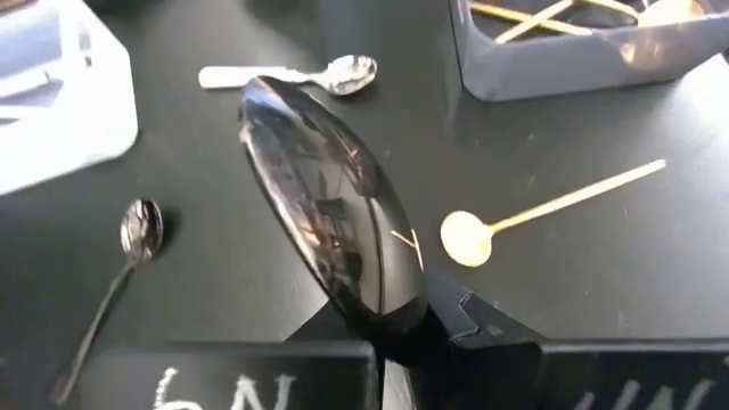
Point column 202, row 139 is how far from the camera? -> 32.6 centimetres
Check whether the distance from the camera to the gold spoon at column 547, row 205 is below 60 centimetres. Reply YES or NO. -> YES
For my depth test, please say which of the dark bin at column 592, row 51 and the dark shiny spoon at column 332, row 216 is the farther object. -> the dark bin
